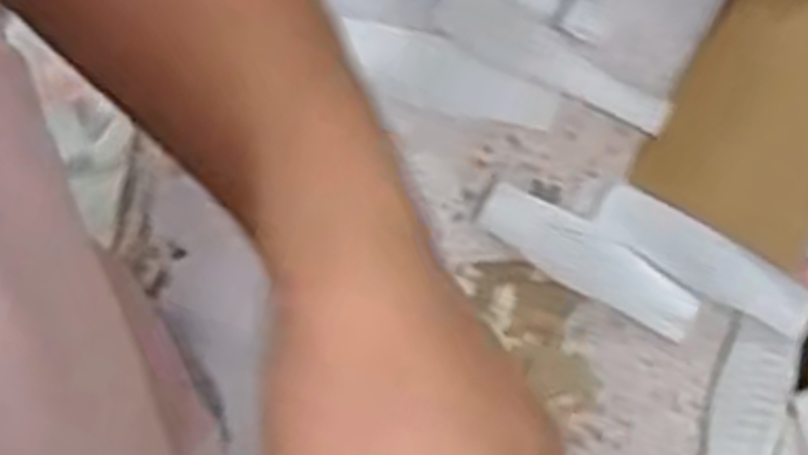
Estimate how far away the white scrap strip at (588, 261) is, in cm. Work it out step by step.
Endpoints: (485, 199), (693, 324)
Physical size ≈ 8.8 cm
Apparent size = √((693 - 485)² + (324 - 199)²) = 243 px
Focal length ≈ 1360 px
Depth = focal length × physical size / apparent size = 1360 × 8.8 / 243 = 49.3 cm
